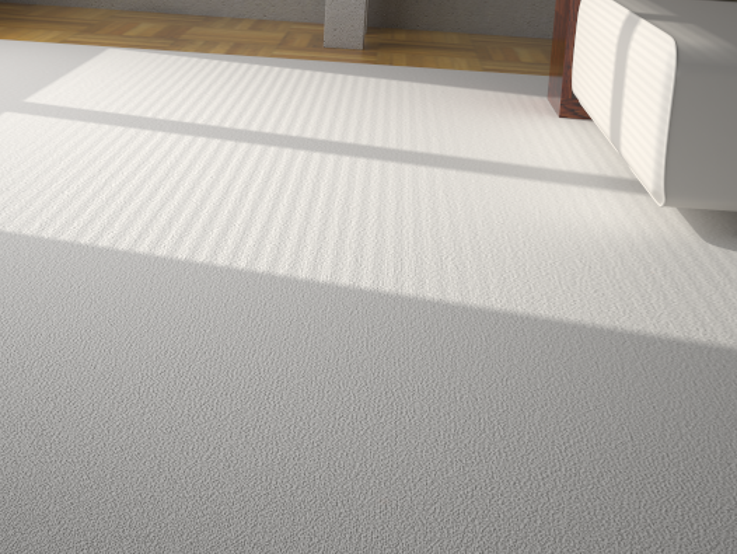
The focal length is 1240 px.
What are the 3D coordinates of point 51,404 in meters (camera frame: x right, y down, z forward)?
(-0.52, 0.21, 2.10)

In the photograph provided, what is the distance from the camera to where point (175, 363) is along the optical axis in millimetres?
2285

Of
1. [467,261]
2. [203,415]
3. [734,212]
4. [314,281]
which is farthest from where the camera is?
[734,212]

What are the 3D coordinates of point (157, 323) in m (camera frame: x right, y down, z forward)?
(-0.41, 0.09, 2.46)

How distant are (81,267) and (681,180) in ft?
4.95

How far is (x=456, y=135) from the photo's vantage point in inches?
170

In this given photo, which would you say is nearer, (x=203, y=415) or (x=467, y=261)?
(x=203, y=415)

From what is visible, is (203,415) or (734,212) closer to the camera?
(203,415)

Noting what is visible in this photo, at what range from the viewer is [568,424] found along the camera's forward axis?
2.15m

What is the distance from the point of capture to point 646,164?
3.27 meters

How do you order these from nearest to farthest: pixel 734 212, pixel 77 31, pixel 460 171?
pixel 734 212 → pixel 460 171 → pixel 77 31

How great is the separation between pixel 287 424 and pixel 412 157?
1.97 m

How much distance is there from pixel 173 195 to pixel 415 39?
3504 mm

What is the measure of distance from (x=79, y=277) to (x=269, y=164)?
115cm

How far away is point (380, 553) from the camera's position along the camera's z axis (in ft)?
5.70

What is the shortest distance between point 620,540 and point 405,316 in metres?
0.88

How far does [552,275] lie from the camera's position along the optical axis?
9.52 ft

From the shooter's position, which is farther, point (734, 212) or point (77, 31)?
point (77, 31)

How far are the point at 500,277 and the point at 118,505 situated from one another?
4.21 ft

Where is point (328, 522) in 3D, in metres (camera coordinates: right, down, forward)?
(-0.06, 0.34, 1.80)

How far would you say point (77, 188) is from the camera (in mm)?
3346

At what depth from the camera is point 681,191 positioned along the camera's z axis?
3182mm

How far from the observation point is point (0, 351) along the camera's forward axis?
7.51 ft
